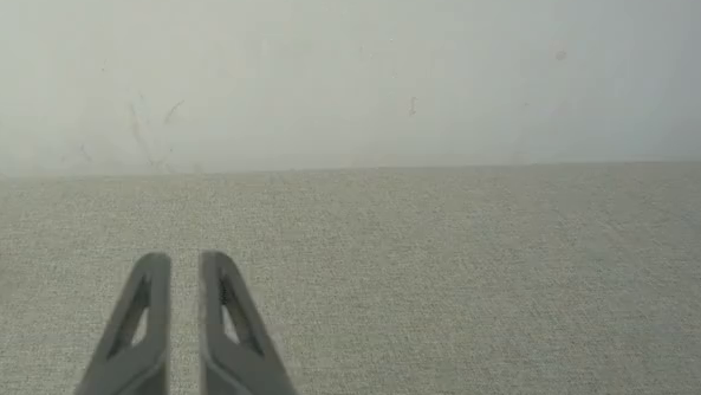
Input: depth check: the spot at pixel (485, 285) vs the spot at pixel (199, 13), which is farther
Output: the spot at pixel (199, 13)
Input: Find the depth of the spot at pixel (643, 104).
Output: 62.9 centimeters
Input: quick check: the spot at pixel (657, 50) or the spot at pixel (603, 228) closer to cam?
Output: the spot at pixel (603, 228)
Input: how far apart the spot at pixel (323, 131) and the spot at pixel (586, 127)
Output: 25.5 centimeters
Input: Estimate the camera's range to the spot at pixel (586, 127).
Output: 63.4 centimeters
Input: distance from camera to the spot at pixel (323, 131)?
Output: 58.3 centimeters
Input: Can you measure the spot at pixel (485, 285) to the spot at pixel (657, 50)?
Output: 37.4 centimeters
